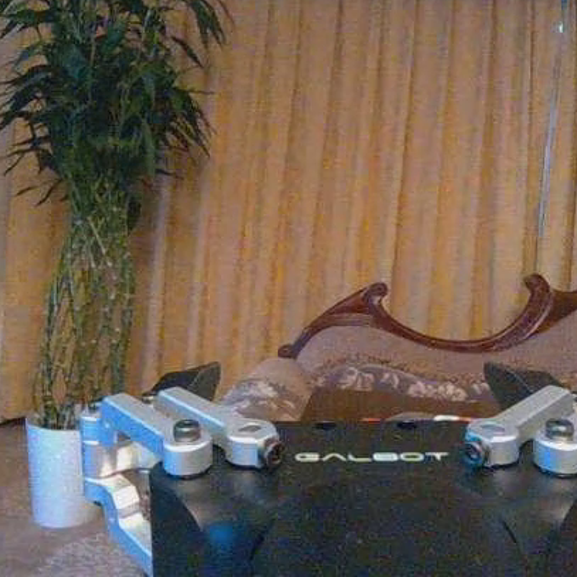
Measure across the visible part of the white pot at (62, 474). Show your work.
Physical size: about 33.6 cm
Edges: (59, 430), (66, 526)
Size in the image = sqrt((66 - 59)^2 + (526 - 430)^2) = 96 px
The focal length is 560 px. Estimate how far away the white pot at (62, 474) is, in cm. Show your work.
Depth = focal length * physical size / size in the image = 560 * 33.6 / 96 = 196.0 cm
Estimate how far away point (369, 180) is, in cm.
255.0
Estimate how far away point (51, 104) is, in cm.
188.3
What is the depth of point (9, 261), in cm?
264.9
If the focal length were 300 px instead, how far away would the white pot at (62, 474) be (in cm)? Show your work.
Depth = focal length * physical size / size in the image = 300 * 33.6 / 96 = 105.0 cm
